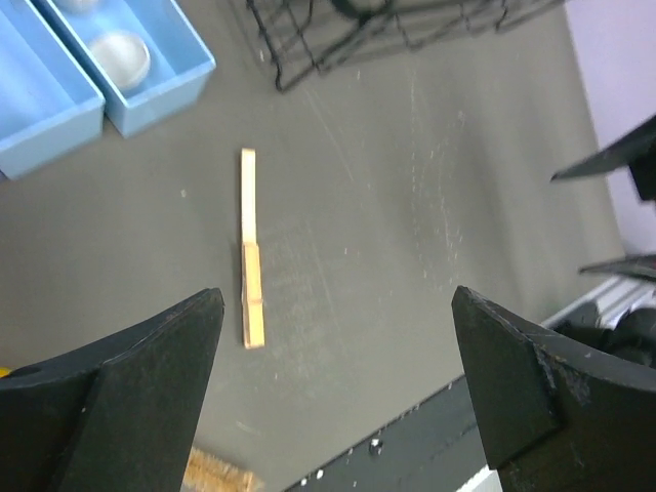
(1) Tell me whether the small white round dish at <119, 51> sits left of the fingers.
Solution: yes
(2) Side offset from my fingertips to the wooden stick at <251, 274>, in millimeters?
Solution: left: 74 millimetres
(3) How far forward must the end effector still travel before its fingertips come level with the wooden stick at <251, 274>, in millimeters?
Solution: 126 millimetres
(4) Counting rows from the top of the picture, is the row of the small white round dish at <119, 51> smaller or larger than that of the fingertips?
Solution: smaller
